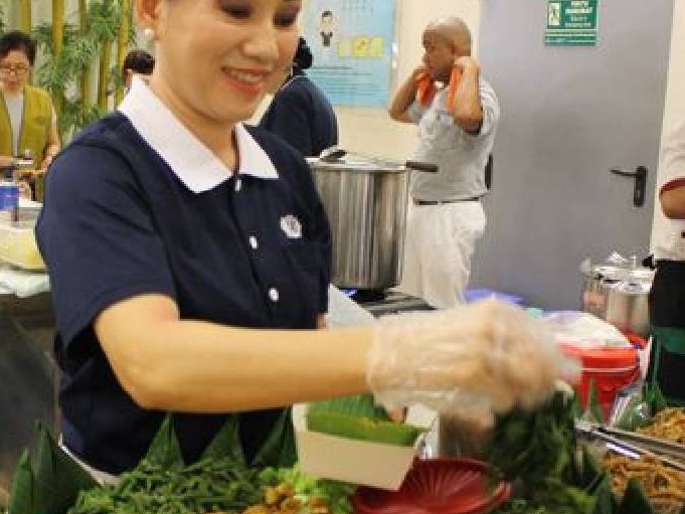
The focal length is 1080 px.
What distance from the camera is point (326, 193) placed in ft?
9.24

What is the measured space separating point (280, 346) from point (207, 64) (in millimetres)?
412

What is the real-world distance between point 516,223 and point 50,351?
285 cm

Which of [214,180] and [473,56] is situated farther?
[473,56]

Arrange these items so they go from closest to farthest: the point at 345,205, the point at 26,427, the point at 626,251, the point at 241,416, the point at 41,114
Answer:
the point at 241,416 → the point at 345,205 → the point at 26,427 → the point at 626,251 → the point at 41,114

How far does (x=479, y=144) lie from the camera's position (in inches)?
190

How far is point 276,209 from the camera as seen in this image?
146 cm

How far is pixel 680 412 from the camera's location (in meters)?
1.78

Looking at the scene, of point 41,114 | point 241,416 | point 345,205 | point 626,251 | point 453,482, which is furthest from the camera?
point 41,114

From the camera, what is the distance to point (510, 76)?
5438mm

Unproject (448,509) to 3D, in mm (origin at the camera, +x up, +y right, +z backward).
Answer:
(-269, 112, -1145)

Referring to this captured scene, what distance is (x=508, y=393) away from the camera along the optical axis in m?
1.01

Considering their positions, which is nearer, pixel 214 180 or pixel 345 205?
pixel 214 180

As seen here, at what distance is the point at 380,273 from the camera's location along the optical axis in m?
2.84

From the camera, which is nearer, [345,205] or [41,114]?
[345,205]

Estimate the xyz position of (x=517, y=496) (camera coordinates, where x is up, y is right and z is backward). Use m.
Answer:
(-0.26, 0.19, -1.19)

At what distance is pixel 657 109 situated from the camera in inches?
189

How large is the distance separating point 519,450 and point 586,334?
1525 millimetres

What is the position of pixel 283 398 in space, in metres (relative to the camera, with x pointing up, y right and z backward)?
(-0.14, -0.06, -1.06)

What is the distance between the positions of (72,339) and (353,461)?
34cm

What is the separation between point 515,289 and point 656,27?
1488mm

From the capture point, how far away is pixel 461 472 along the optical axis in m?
1.21

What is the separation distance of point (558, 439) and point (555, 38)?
4.28 m
